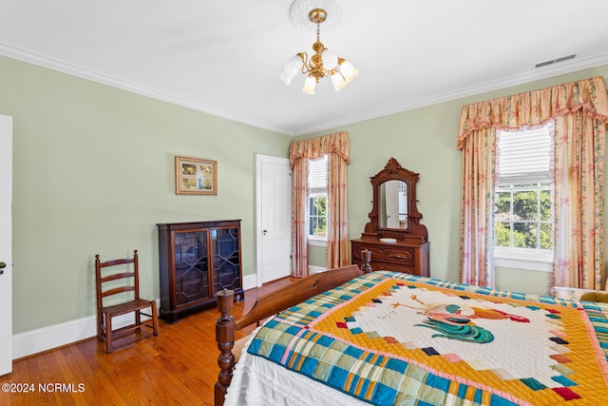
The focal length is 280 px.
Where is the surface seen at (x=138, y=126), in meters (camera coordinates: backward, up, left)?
(-3.14, 0.86, 1.88)

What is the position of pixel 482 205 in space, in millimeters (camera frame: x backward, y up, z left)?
(-3078, -32, -1987)

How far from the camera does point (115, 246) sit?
2.96 m

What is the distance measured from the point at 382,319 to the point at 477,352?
433 mm

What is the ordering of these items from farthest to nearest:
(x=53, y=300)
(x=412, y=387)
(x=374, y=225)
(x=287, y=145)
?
1. (x=287, y=145)
2. (x=374, y=225)
3. (x=53, y=300)
4. (x=412, y=387)

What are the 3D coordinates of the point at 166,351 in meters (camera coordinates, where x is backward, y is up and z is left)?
(-2.50, -1.34, 1.24)

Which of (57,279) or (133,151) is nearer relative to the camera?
(57,279)

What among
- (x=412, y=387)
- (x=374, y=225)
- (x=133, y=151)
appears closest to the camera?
(x=412, y=387)

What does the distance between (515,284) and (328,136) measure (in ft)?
10.2

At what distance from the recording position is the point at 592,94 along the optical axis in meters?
2.54

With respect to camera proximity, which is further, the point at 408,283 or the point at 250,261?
the point at 250,261

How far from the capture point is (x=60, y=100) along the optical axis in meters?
2.62

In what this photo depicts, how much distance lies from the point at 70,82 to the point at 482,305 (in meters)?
3.89

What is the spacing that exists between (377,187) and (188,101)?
2.78 meters

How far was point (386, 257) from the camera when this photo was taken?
3.49 m

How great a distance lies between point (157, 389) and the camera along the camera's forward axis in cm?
199

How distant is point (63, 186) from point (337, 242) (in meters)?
3.38

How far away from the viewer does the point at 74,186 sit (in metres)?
2.69

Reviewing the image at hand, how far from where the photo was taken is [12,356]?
235 cm

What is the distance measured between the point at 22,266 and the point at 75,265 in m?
0.37

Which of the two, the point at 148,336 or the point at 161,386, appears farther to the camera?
the point at 148,336

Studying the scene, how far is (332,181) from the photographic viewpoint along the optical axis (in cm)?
443

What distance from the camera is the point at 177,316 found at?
3117 millimetres
